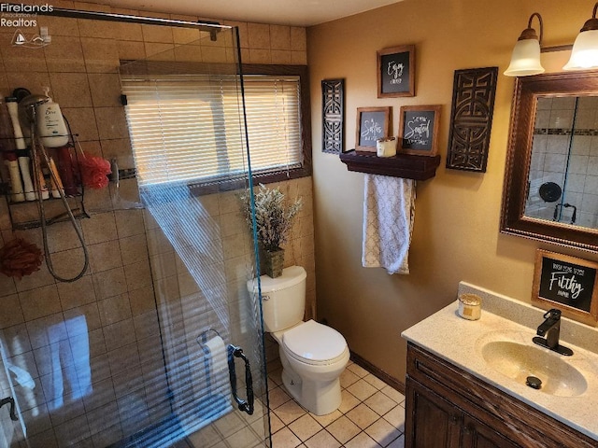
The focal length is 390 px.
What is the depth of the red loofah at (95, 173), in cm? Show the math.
Edge pixels: (95, 155), (95, 189)
Physical span ≈ 17.0 cm
Span in the image = 189 - 155 = 34 px
Depth = focal length × physical span / span in the image = 390 × 17.0 / 34 = 195.0 cm
